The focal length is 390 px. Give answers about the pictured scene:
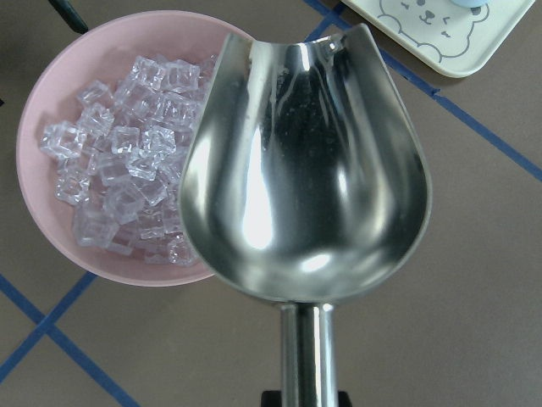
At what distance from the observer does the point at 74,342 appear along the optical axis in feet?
1.108

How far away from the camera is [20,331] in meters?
0.337

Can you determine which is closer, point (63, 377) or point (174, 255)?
point (174, 255)

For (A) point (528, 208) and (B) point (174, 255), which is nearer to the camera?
(B) point (174, 255)

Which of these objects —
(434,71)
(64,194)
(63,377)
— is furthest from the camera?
(434,71)

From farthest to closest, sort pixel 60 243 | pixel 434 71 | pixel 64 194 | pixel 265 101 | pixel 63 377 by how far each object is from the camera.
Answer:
pixel 434 71 > pixel 63 377 > pixel 64 194 > pixel 60 243 > pixel 265 101

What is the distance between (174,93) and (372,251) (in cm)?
22.7

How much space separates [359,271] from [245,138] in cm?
7.1

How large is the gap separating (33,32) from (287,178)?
1.188 feet

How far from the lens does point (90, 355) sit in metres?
0.336

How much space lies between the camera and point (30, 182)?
268 millimetres

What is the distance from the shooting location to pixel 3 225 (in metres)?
0.351

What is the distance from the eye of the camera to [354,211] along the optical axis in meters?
0.153

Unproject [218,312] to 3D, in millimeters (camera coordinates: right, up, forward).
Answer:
(-48, -97, 345)

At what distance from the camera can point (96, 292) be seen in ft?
1.130

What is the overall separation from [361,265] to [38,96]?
0.844 feet

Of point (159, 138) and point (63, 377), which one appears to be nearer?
point (159, 138)

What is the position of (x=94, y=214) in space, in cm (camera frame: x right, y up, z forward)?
(-12.8, -0.9, 28.3)

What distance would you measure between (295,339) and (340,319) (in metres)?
0.245

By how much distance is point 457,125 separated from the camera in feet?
1.250

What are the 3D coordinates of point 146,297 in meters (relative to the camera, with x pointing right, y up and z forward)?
(-0.111, -0.084, 0.345)

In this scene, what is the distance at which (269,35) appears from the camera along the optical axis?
392 mm

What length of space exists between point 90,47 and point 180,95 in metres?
0.072
